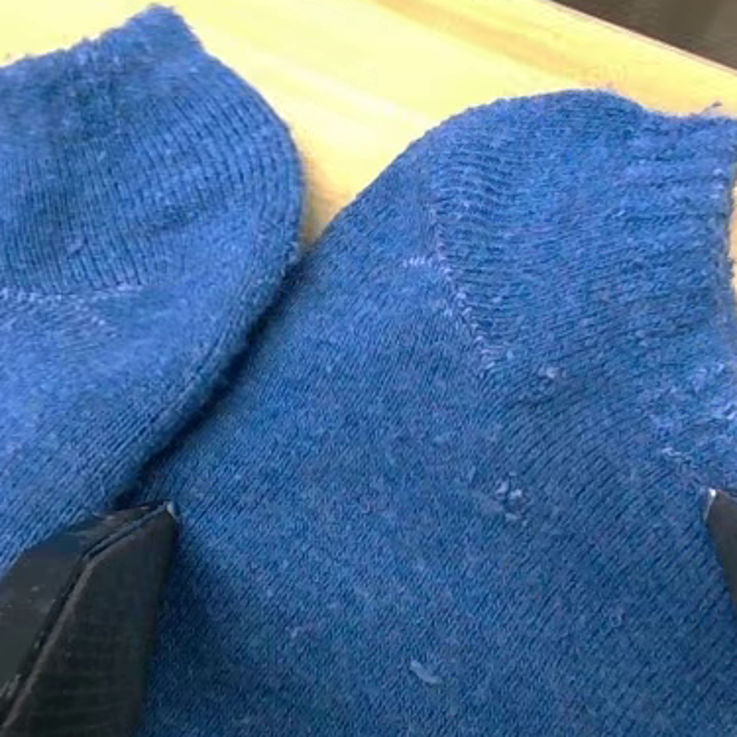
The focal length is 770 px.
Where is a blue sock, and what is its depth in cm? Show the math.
Pixel: (453, 682)
Endpoints: (150, 476), (709, 549)
Apparent size = sqrt((709 - 150)^2 + (549 - 476)^2) = 564 px
Real size ≈ 7.2 cm
Distance = focal length * real size / apparent size = 770 * 7.2 / 564 = 9.8 cm
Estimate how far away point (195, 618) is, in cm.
9.6
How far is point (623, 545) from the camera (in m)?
0.10
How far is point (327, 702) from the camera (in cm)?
9.5
